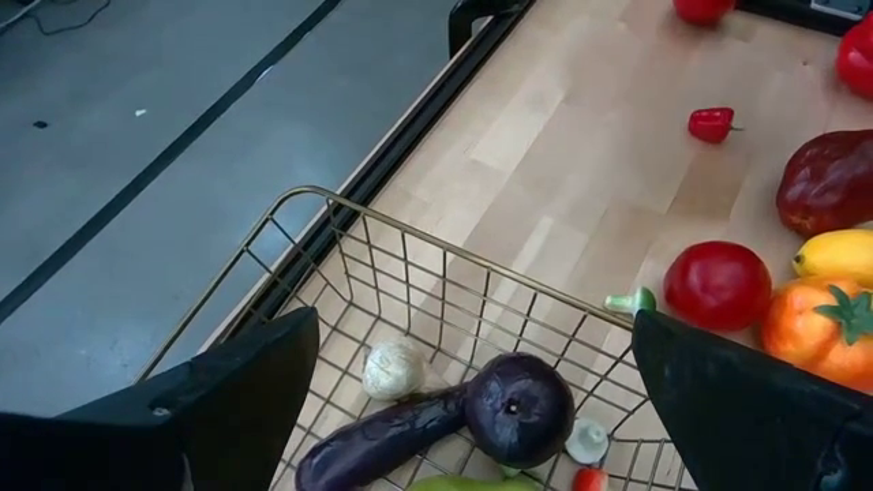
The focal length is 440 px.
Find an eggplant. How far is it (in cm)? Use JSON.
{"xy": [520, 408], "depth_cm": 26.1}
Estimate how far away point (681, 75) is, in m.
0.47
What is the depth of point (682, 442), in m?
0.09
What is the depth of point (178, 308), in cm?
132.4
